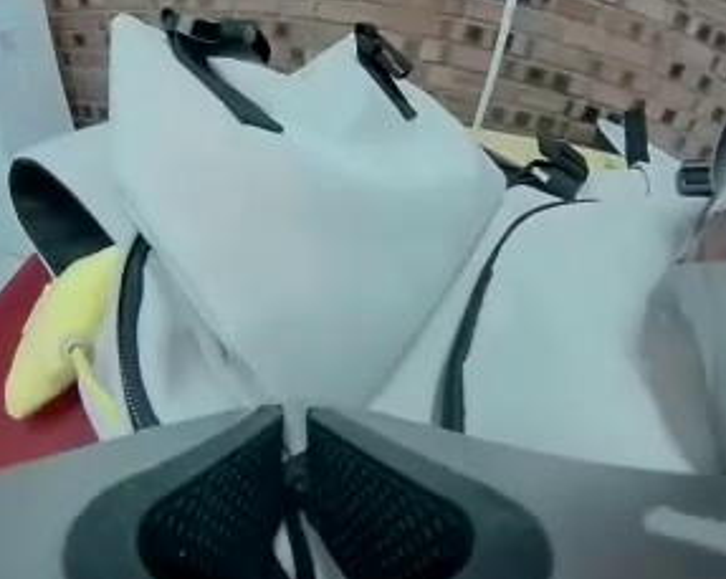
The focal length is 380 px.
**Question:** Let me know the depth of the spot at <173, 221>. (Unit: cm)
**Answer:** 11.2cm.

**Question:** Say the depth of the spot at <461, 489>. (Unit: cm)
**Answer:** 7.5cm.

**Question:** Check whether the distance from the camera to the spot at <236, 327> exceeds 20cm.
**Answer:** No.

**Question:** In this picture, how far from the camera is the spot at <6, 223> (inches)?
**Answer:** 33.5in.

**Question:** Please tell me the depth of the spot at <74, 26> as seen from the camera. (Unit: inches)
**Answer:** 28.6in.

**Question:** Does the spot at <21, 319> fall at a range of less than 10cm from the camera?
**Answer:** No.

